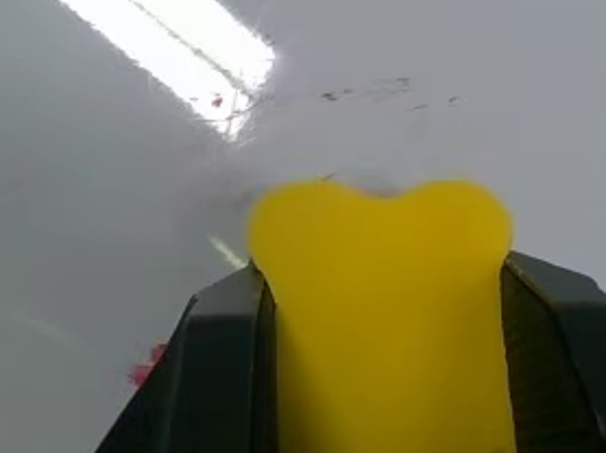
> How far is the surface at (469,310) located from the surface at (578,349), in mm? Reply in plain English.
The surface at (578,349) lies at a distance from the surface at (469,310) of about 22 millimeters.
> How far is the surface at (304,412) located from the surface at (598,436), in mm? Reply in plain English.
The surface at (598,436) lies at a distance from the surface at (304,412) of about 34 millimeters.
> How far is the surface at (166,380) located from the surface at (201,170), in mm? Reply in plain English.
The surface at (201,170) lies at a distance from the surface at (166,380) of about 53 millimeters.
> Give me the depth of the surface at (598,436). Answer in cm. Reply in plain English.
From the lens, the surface at (598,436) is about 6.8 centimeters away.
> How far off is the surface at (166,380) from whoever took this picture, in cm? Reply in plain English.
From the viewpoint of this photo, the surface at (166,380) is 7.6 centimeters away.
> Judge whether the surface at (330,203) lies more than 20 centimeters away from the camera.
No.
